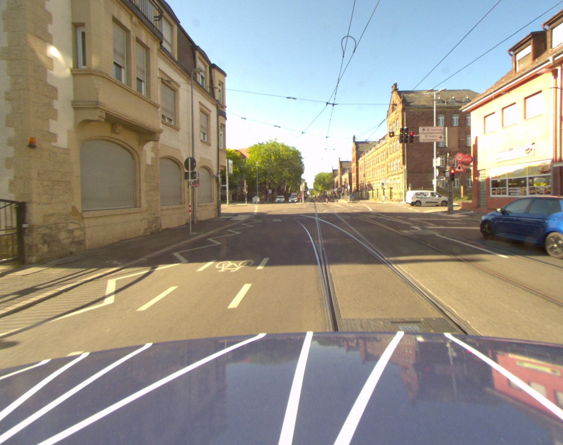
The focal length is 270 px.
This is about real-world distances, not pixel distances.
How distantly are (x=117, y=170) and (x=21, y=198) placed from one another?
3.28m

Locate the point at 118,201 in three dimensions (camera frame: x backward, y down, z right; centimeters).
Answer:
(-1017, -82, -567)

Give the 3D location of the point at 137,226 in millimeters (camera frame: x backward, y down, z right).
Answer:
(-10903, 102, -5352)

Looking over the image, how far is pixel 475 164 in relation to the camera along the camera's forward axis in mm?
16825

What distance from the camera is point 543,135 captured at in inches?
451

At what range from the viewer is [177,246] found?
384 inches

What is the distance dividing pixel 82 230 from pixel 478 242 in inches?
469

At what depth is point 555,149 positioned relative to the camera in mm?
10881

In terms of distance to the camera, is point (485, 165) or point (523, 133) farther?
point (485, 165)

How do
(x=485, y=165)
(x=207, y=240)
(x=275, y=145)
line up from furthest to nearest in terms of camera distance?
(x=275, y=145) > (x=485, y=165) > (x=207, y=240)

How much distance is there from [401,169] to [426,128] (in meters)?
32.8

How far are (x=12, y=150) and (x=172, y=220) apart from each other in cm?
727

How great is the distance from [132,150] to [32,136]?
354cm

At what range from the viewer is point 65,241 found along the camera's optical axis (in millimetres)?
8028

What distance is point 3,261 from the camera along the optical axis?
24.1 ft

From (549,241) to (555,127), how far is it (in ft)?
31.5

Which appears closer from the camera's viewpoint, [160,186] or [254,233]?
[254,233]

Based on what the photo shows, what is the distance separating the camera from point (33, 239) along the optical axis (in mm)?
7190

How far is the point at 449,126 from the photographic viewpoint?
146 feet

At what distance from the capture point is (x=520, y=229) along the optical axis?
6.39 meters

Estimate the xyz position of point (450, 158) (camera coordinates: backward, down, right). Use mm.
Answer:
(-45101, -11658, 31206)

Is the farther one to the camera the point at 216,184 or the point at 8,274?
the point at 216,184

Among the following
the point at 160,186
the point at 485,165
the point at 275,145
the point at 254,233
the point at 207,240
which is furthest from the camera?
the point at 275,145
